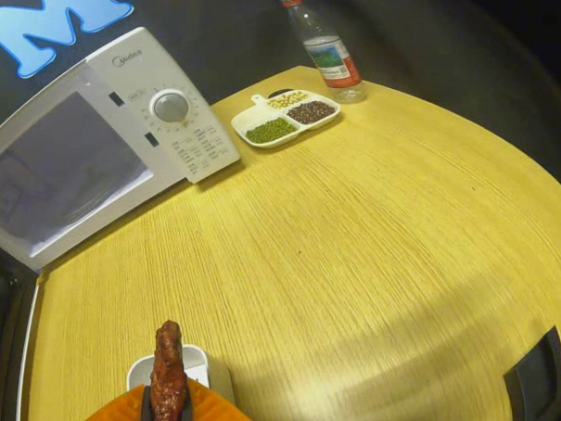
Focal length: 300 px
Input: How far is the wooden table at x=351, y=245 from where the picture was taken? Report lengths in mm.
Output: 269
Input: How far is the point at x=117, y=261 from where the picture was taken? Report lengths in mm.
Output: 346
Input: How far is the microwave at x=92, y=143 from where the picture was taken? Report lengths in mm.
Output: 330
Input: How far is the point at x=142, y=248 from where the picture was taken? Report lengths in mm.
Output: 352
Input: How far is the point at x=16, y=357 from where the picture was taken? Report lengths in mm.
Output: 228
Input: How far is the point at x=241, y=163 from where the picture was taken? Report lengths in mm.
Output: 411
